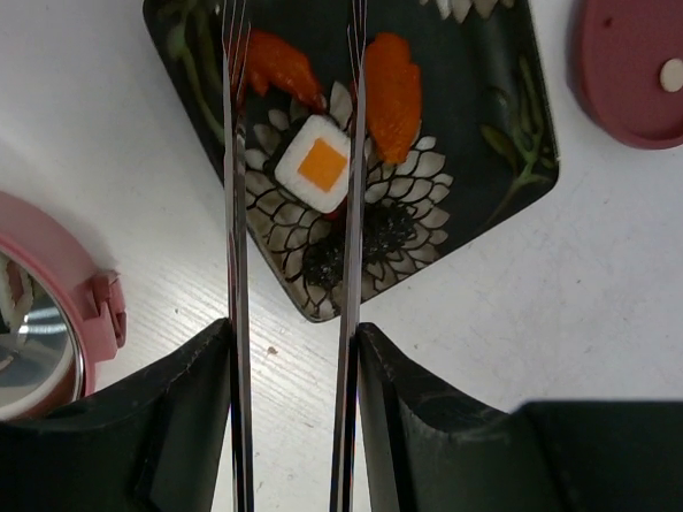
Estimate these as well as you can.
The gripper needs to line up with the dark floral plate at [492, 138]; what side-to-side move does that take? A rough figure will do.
Probably 12 cm right.
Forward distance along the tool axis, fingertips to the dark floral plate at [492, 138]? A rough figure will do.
About 16 cm, forward only.
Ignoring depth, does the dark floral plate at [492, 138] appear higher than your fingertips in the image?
Yes.
